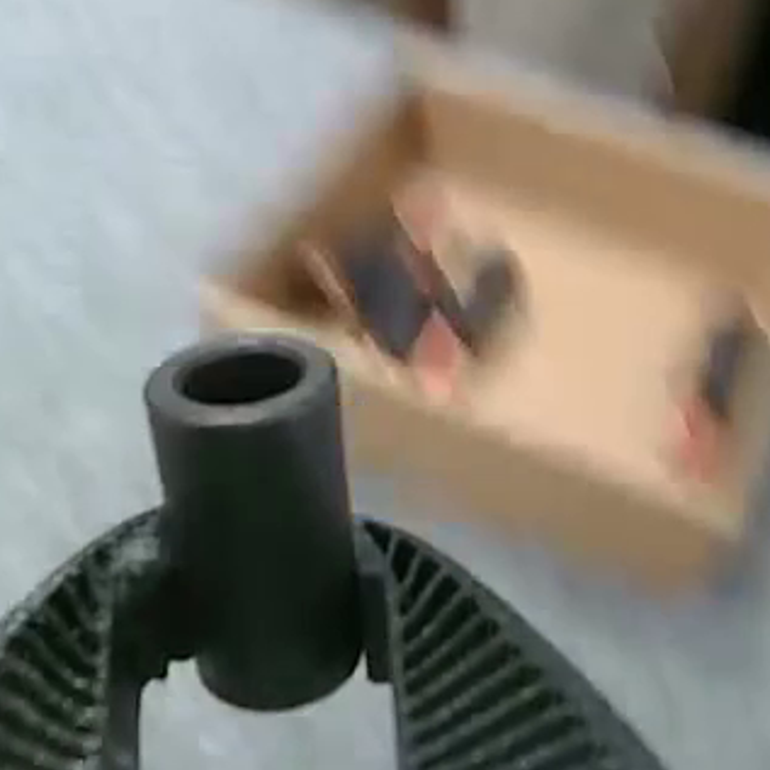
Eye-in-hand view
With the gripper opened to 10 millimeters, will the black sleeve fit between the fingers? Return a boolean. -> False
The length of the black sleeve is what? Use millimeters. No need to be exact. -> ~43 millimeters.
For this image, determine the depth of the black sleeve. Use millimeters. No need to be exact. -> ~116 millimeters.
